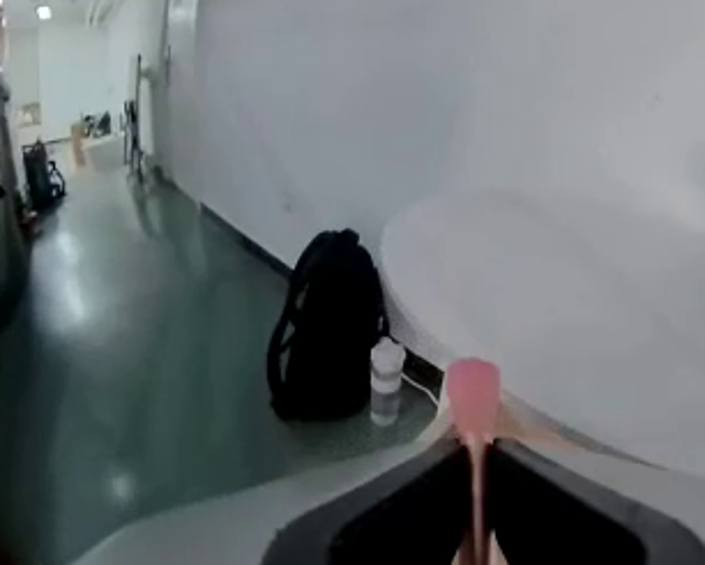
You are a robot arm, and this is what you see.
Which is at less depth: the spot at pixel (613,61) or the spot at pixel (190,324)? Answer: the spot at pixel (613,61)
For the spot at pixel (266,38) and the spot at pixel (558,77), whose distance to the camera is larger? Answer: the spot at pixel (266,38)
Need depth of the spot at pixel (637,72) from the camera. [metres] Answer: 0.42 m
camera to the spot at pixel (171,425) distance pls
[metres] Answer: 1.21 m
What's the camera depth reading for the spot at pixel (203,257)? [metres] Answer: 2.09 m
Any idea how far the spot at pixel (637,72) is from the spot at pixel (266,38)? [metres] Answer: 1.46 m
